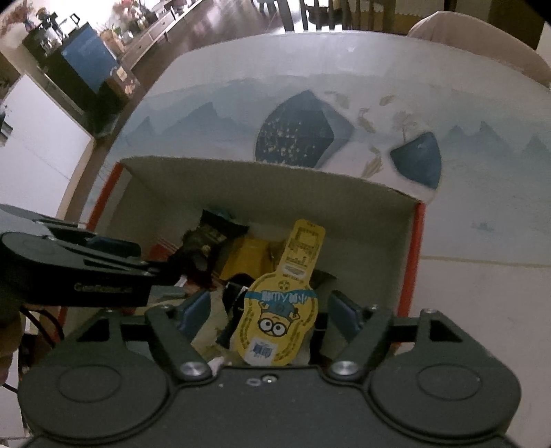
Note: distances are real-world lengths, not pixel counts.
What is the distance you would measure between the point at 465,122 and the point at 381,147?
16.2 centimetres

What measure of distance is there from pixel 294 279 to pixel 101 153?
6.942ft

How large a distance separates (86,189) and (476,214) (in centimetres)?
212.1

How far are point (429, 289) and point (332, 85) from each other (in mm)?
321

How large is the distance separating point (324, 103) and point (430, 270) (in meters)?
0.264

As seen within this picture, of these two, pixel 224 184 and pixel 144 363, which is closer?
pixel 144 363

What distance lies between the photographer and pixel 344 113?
0.328 meters

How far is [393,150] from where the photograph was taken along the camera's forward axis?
0.291 meters

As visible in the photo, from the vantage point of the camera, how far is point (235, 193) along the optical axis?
0.232m

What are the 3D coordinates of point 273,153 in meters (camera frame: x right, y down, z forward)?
(-0.002, -0.091, 0.324)

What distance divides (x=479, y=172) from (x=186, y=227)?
38.8cm

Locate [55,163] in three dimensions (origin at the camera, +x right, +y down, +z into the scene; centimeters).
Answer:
(-163.0, -47.1, 134.6)

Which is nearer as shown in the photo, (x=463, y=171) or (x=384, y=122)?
(x=463, y=171)

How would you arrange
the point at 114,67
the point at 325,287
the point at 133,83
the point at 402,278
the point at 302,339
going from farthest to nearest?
the point at 133,83 → the point at 114,67 → the point at 325,287 → the point at 302,339 → the point at 402,278

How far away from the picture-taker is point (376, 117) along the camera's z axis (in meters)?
0.315

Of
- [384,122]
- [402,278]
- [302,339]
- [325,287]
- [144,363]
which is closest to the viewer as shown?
[144,363]

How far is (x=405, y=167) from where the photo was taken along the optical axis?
10.98 inches

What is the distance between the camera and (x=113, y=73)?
1585mm

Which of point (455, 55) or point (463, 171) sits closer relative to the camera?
point (463, 171)

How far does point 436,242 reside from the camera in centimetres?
23.8

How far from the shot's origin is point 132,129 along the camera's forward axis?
16.76 inches

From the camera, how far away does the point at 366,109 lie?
323 mm

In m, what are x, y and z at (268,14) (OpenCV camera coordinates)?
(-0.067, -2.347, 2.159)
